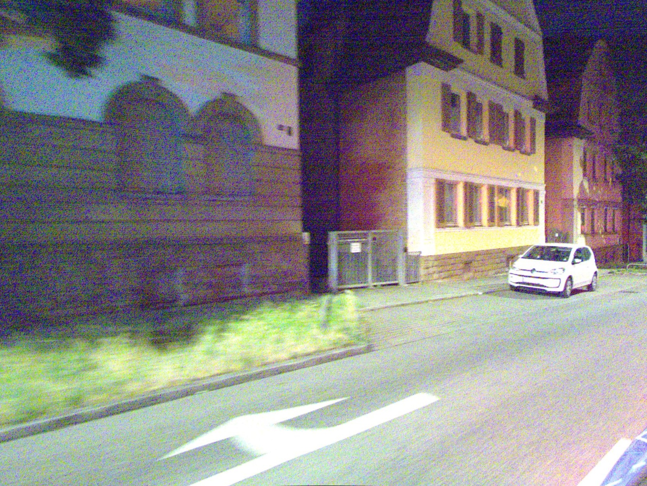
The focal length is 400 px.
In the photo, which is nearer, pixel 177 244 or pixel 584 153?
pixel 177 244

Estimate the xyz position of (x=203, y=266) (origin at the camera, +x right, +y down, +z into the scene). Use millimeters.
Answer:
(-2349, 443, 7878)

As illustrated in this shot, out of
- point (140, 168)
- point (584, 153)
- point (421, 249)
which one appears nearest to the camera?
point (140, 168)

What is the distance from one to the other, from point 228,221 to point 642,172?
74.4ft

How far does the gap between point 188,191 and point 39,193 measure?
2347 millimetres

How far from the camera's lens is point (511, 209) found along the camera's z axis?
55.3 feet

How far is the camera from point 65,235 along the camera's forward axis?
6.45 metres

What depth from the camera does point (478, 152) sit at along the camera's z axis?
1455cm

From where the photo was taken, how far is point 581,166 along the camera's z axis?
21.3 meters

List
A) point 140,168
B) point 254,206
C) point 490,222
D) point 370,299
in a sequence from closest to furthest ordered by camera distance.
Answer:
point 140,168 → point 254,206 → point 370,299 → point 490,222

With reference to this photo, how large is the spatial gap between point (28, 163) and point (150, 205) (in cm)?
184

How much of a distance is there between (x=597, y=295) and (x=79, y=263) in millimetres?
12970

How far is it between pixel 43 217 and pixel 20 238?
1.39 feet

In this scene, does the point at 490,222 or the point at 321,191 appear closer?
the point at 490,222

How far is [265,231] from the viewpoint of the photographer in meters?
8.88

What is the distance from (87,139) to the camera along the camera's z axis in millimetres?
6604

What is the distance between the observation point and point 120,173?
7.08 m

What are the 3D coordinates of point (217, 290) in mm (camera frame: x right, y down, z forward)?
(-2179, 929, 8259)

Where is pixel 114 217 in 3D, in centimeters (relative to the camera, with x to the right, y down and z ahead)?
(-359, -42, 692)

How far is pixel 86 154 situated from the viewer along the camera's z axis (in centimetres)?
661

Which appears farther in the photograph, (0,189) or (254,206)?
(254,206)

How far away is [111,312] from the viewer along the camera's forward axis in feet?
22.7

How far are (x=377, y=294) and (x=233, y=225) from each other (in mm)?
3922
